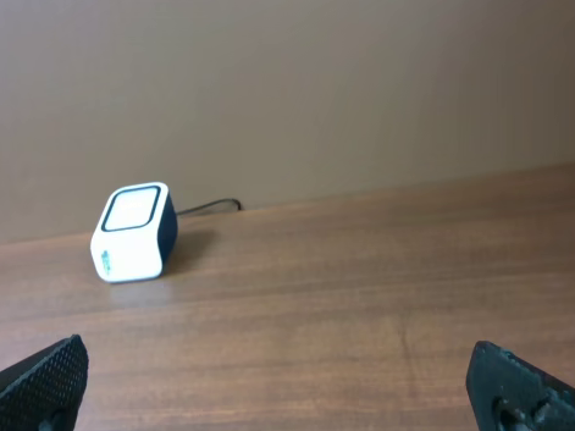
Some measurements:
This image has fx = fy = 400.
nearer item, the plain tan wall at (379,81) vs the surface at (525,294):
the surface at (525,294)
the surface at (210,38) distance from viewpoint:
53.8 cm
Euclidean distance the plain tan wall at (379,81) to the surface at (209,79):
24.0 cm
the surface at (493,17) depth (from camera):
51.6 cm
closer to viewer the surface at (205,394) vs the surface at (209,79):
the surface at (205,394)
